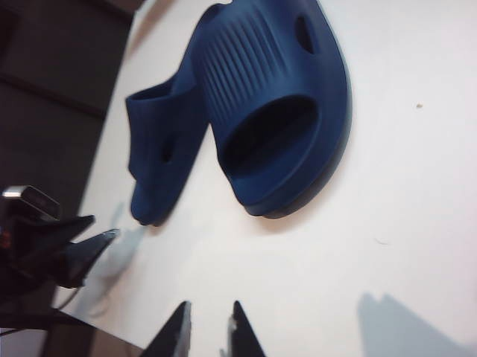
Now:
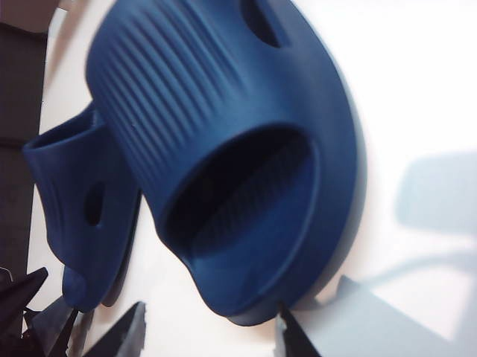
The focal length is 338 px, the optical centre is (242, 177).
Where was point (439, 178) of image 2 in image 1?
[385, 138]
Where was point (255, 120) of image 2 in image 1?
[289, 90]
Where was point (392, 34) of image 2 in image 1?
[382, 55]
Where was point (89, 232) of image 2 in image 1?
[161, 164]
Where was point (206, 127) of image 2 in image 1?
[261, 91]
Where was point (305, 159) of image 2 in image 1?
[314, 119]
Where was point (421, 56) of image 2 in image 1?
[393, 71]
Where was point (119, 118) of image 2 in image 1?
[209, 81]
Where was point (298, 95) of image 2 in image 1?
[317, 81]
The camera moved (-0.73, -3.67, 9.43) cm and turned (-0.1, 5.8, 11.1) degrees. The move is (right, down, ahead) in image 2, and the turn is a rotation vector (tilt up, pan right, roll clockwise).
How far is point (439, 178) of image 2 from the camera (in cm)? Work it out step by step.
Match in image 1: (385, 138)
Lens distortion: small
With the camera's turn undone = (385, 138) rotated by (0.1, -5.8, -11.1) degrees = (337, 116)
Disparity in x = 337 - 439 = -102 px
Pixels from centre = 337 - 242 = 95 px
Depth = (focal length * move right - pixels from centre * move ahead) / disparity = (338 * (-0.73) - 95 * 9.43) / (-102) = (-246.74 - 895.85) / (-102) = -1142.59 / (-102) = 11.2 cm
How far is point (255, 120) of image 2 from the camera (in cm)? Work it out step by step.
Match in image 1: (289, 90)
Lens distortion: small
With the camera's turn undone = (289, 90) rotated by (0.1, -5.8, -11.1) degrees = (237, 86)
Disparity in y = 86 - 120 = -34 px
Pixels from centre = 86 - 177 = -91 px
Depth = (focal length * move down - pixels from centre * move ahead) / disparity = (338 * (-3.67) - (-91) * 9.43) / (-34) = (-1240.46 - (-858.13)) / (-34) = -382.33 / (-34) = 11.2 cm
